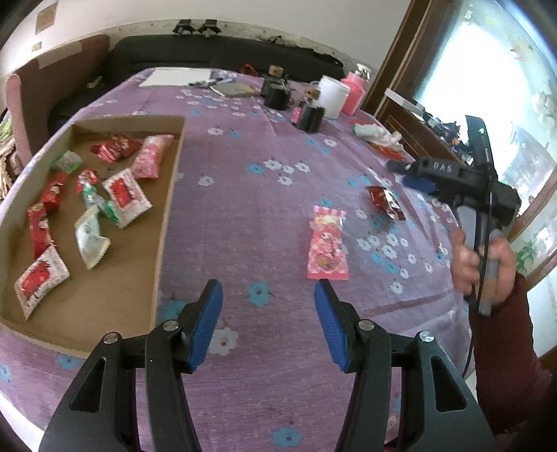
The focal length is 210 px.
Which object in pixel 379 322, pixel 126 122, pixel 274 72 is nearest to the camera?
pixel 379 322

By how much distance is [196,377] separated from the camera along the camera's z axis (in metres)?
0.122

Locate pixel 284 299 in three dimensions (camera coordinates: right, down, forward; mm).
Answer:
(14, 63, 183)

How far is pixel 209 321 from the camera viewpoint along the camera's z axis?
89 millimetres

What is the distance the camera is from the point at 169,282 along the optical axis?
0.162 m

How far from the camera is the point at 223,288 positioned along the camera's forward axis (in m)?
0.174

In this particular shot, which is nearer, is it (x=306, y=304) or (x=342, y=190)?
(x=306, y=304)

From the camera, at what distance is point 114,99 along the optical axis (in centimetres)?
31.9

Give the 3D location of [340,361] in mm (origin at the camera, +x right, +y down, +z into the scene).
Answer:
(28, 51, 68)

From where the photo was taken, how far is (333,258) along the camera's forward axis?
0.703 ft

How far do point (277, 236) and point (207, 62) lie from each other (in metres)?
1.473

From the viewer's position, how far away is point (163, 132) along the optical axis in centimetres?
26.3

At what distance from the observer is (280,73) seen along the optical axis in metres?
0.452

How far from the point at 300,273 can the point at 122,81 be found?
166.1 centimetres

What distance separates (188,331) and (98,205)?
169 millimetres

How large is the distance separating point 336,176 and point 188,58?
1418 millimetres

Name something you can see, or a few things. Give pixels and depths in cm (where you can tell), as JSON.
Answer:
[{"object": "table", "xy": [264, 216], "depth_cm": 23.7}, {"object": "cream wall", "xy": [243, 17]}, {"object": "long black sofa", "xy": [209, 48], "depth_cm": 102.6}, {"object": "flat pink packet", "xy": [327, 242], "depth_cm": 22.2}, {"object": "cardboard tray", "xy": [133, 255], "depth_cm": 16.2}, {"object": "large window", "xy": [494, 86]}]

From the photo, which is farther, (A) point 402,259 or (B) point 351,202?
(B) point 351,202
